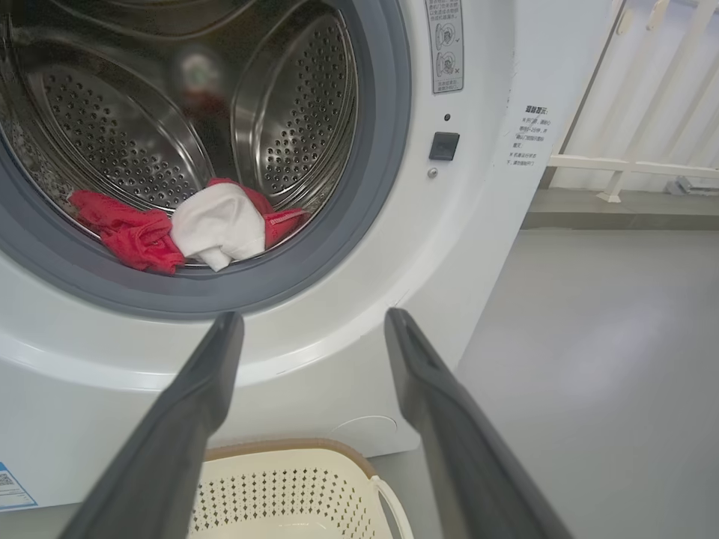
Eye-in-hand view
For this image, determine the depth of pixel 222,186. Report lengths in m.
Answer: 0.355 m
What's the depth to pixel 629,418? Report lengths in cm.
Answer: 71.5 cm
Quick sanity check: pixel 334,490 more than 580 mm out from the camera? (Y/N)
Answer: N
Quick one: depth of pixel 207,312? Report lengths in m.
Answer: 0.321 m
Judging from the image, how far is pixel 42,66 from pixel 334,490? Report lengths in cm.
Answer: 69.0 cm
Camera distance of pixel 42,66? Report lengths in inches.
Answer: 17.7 in
